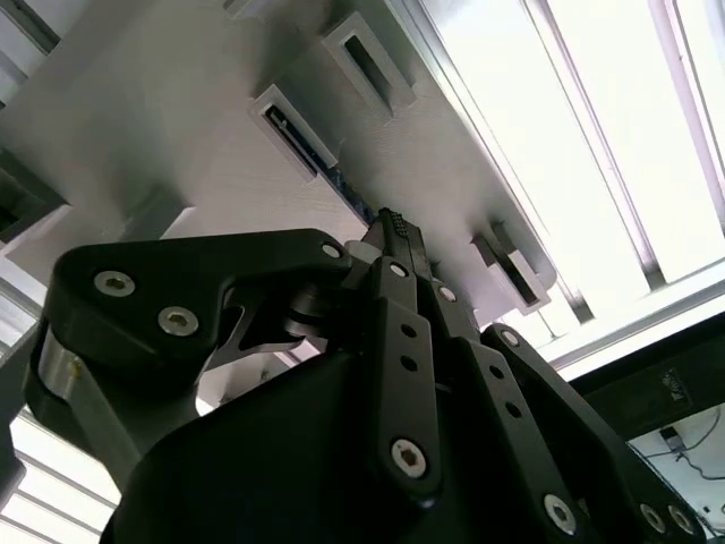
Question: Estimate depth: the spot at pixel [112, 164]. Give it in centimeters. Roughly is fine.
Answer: 19

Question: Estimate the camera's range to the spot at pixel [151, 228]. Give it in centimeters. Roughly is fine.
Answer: 18

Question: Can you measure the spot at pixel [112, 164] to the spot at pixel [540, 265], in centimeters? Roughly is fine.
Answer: 20

